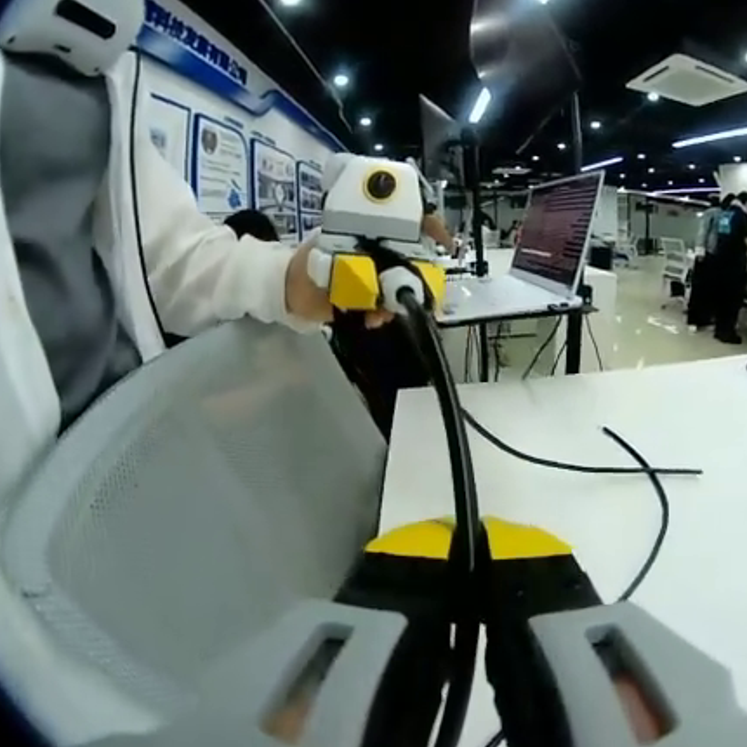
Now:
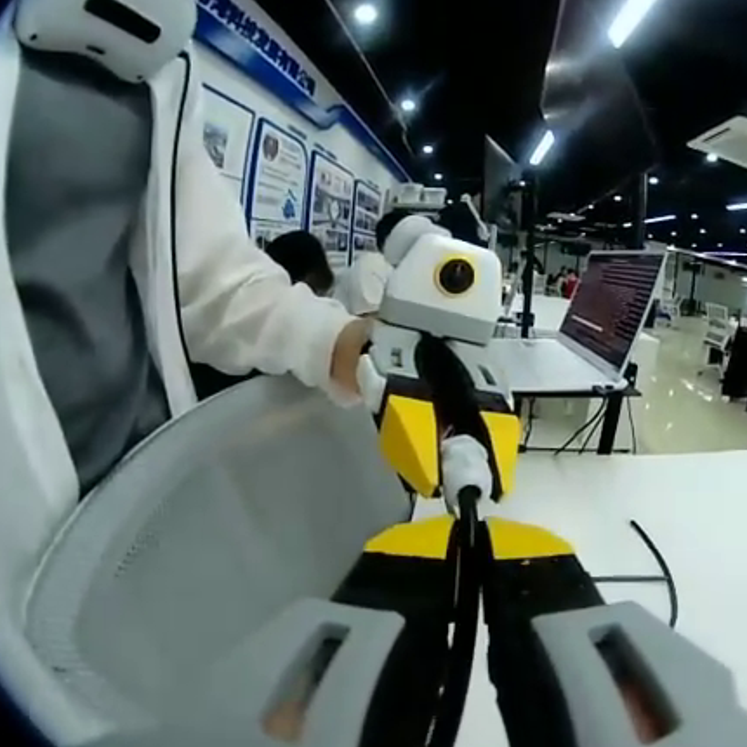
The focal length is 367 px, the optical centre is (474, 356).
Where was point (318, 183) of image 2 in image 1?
[260, 169]
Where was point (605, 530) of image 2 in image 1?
[578, 439]
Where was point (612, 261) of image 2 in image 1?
[553, 190]
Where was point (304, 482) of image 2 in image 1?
[276, 416]
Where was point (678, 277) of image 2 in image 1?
[631, 217]
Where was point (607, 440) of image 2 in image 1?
[572, 364]
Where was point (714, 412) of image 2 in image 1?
[682, 341]
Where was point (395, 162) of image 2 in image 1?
[334, 139]
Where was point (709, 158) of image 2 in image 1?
[650, 98]
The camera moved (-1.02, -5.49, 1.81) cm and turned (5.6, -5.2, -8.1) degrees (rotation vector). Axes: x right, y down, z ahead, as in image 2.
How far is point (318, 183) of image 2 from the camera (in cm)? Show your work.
Same point in image 1: (260, 169)
Lens distortion: too large to triangulate
Depth ≈ 234.3 cm
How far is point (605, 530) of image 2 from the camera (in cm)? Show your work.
Same point in image 1: (578, 439)
Lens distortion: too large to triangulate
Depth ≈ 44.2 cm
